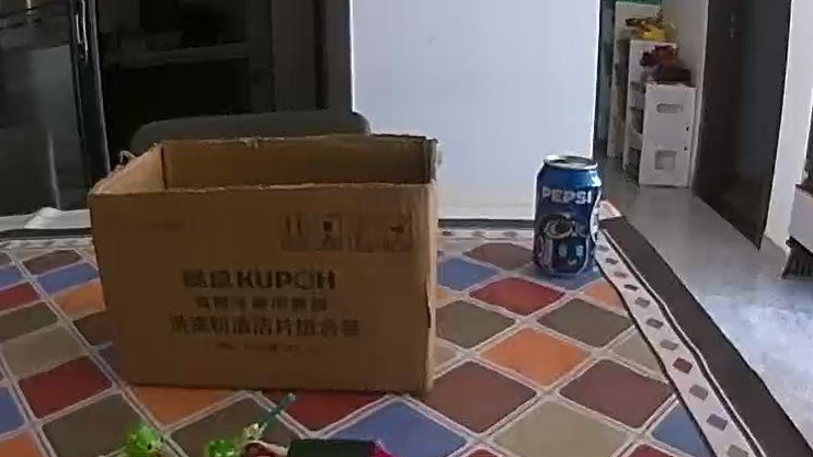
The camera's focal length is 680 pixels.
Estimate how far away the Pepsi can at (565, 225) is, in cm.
65.2
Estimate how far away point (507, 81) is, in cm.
154.0
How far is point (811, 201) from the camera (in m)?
2.202
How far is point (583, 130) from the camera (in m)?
1.595
